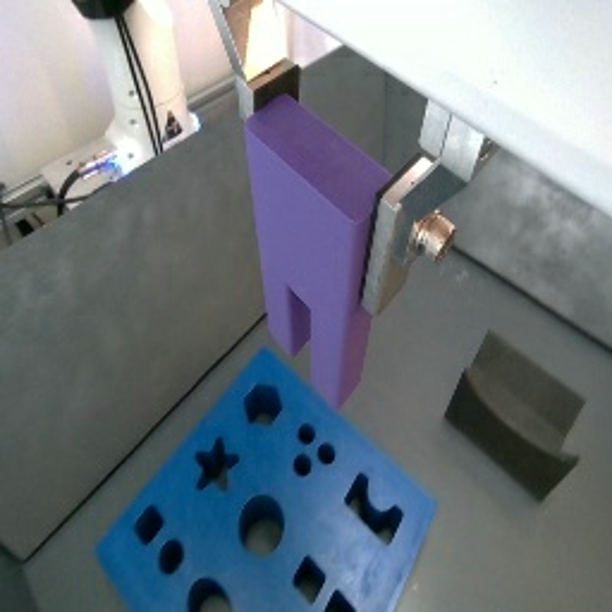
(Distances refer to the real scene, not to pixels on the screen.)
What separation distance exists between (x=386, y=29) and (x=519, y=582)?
1.422 feet

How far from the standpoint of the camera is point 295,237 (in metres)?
0.143

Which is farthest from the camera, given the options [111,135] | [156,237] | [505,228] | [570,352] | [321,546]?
[111,135]

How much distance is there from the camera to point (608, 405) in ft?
1.555

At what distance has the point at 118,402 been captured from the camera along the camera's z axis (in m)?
0.425

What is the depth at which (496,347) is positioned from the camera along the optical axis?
0.481 meters

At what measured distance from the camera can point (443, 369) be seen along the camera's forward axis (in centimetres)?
49.9

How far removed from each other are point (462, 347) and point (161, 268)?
1.336 feet

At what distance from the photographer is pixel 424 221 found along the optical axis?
0.371 feet

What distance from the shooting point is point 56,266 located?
1.295 ft

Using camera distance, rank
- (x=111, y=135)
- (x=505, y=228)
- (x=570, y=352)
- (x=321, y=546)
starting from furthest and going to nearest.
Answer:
(x=111, y=135)
(x=505, y=228)
(x=570, y=352)
(x=321, y=546)

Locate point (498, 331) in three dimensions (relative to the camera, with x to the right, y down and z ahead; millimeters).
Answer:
(287, 24, 535)

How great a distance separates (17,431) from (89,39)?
1.995 ft

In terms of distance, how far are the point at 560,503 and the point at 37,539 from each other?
21.88 inches

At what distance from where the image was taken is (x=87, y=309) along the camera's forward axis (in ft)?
1.346

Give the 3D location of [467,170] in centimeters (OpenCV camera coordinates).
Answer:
(4.4, -2.7, 9.7)

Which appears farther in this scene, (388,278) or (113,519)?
(113,519)

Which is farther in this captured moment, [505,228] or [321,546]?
[505,228]

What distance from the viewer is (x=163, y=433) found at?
0.448 meters

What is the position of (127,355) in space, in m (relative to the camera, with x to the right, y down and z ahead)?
(-0.198, 0.040, 0.433)

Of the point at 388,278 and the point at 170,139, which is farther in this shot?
the point at 170,139

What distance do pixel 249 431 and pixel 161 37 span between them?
422 mm

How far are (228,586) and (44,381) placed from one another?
0.811ft
